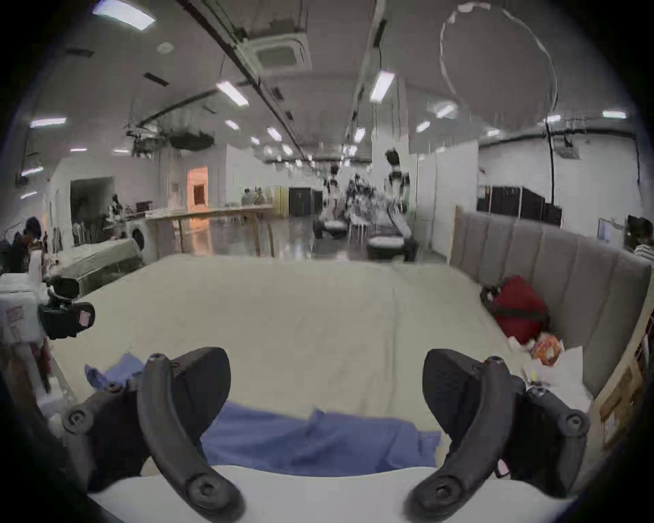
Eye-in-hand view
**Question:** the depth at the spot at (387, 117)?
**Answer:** 4.66 meters

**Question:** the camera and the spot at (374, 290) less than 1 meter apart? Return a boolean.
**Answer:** True

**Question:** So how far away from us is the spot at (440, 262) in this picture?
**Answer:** 2.59 meters

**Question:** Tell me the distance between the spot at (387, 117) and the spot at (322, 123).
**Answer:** 3.65 meters

